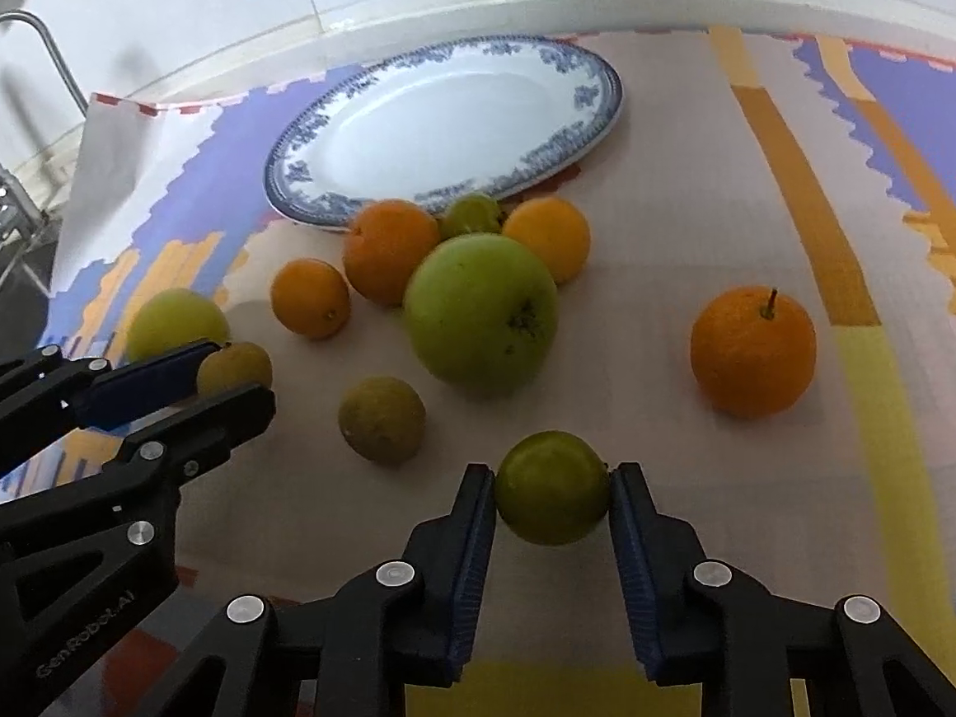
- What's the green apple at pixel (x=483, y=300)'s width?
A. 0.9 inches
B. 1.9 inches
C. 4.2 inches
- B. 1.9 inches
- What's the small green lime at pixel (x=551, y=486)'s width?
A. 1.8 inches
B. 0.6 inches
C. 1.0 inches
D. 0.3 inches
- C. 1.0 inches
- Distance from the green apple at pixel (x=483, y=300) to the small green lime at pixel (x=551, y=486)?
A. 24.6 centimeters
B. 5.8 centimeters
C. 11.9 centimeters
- B. 5.8 centimeters
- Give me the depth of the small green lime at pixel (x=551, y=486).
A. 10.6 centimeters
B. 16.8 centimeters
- A. 10.6 centimeters
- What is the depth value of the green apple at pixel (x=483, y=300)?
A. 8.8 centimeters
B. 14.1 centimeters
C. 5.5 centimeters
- B. 14.1 centimeters
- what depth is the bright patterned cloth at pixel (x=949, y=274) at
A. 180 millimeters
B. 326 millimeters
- A. 180 millimeters
